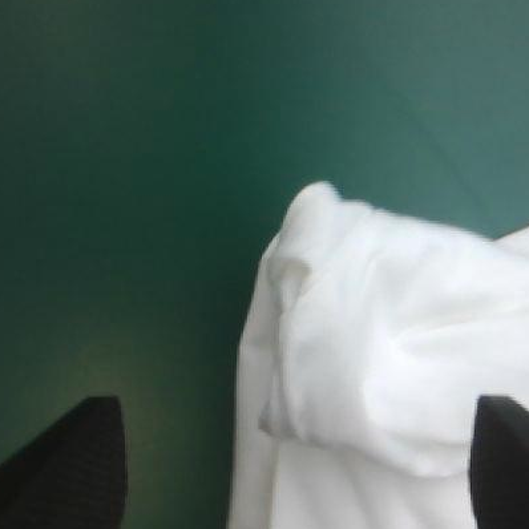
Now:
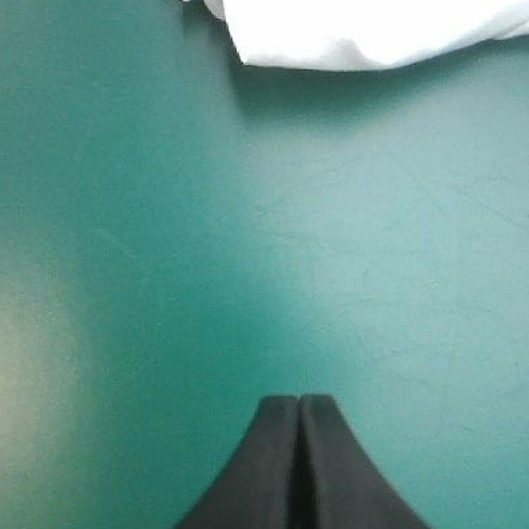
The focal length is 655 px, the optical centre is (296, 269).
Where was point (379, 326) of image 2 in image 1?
out of view
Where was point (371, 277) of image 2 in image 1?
out of view
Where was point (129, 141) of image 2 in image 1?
out of view
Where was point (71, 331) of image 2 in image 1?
out of view
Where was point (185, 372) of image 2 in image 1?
out of view
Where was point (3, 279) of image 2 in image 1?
out of view
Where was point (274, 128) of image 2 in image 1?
out of view
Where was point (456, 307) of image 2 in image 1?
out of view
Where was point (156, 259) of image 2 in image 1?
out of view
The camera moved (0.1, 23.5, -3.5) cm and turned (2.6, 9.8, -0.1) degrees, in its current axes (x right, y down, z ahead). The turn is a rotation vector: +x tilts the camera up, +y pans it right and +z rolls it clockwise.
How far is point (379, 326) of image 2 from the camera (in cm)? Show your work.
Same point in image 1: out of view, so can't triangulate
Estimated depth ≈ 26.6 cm
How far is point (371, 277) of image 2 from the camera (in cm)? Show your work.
Same point in image 1: out of view, so can't triangulate
Estimated depth ≈ 26.6 cm
